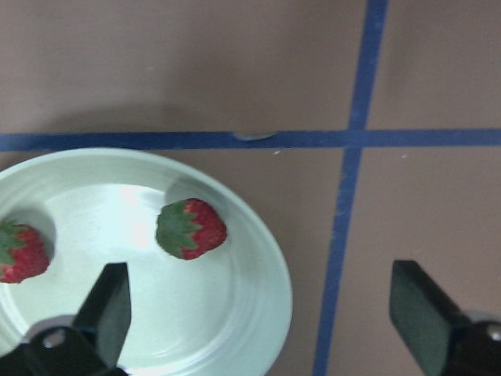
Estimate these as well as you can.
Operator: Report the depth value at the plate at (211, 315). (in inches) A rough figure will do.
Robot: I'd estimate 11 inches.
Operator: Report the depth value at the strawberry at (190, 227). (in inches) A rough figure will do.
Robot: I'd estimate 8 inches.
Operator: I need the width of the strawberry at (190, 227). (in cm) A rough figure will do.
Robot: It's about 3 centimetres across.
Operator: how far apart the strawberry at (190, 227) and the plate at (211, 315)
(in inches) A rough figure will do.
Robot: They're about 3 inches apart.
